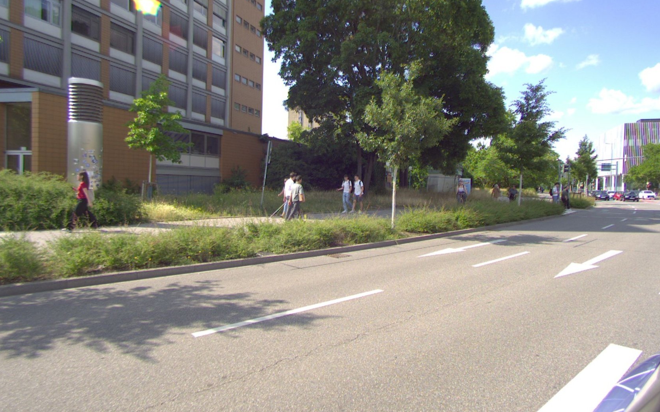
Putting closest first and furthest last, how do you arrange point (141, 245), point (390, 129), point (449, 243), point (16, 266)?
1. point (16, 266)
2. point (141, 245)
3. point (449, 243)
4. point (390, 129)

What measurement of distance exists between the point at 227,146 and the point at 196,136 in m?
2.56

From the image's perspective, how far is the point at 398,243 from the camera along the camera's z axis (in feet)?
36.9

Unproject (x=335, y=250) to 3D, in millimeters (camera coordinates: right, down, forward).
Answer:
(134, 1038, 9594)

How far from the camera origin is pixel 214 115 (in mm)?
46111

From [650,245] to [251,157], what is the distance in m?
25.0

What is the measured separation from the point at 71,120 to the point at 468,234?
13.1 metres

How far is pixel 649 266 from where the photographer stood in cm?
810

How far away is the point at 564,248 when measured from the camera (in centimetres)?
1044

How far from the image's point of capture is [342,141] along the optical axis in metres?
23.2

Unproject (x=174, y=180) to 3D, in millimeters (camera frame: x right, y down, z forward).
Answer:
(-9622, -1526, 23808)

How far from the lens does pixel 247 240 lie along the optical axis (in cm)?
949

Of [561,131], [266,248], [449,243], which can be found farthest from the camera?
[561,131]

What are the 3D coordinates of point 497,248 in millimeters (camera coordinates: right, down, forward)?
(4365, 1052, 10513)

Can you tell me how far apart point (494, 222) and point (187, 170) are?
18249 mm

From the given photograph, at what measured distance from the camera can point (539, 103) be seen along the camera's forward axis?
20342 mm

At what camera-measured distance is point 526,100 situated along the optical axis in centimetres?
2079

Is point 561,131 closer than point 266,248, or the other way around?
point 266,248

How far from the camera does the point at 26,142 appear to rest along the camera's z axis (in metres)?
18.4

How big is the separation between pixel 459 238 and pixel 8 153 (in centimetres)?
1980

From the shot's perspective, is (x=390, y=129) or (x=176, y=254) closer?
(x=176, y=254)

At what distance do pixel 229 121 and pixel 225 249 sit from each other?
141 feet

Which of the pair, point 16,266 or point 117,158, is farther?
point 117,158
